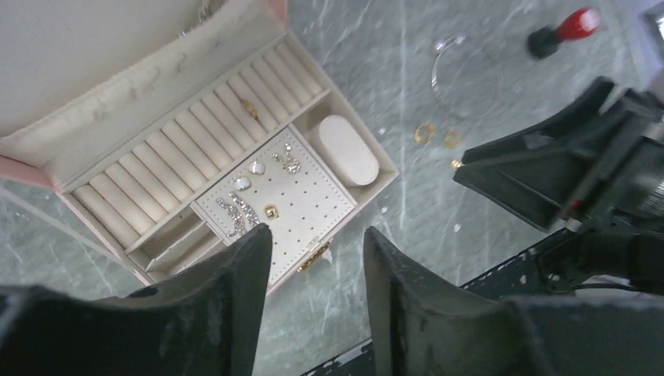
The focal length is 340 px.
For this image, determine the depth of the spot at 595,137. -> 21 cm
How far apart are the spot at 628,329 and the spot at 595,137 in real space, point to point? -> 23 cm
Is it the spot at 628,329 or the spot at 309,167 that's closer to the camera? -> The spot at 628,329
Need to know if the spot at 410,252 is further from the camera than the spot at 229,133. -> Yes
How far apart, point to point, are the spot at 229,133 and the spot at 410,252? -> 26 cm
camera to the spot at 299,189 distance pls -> 30 cm
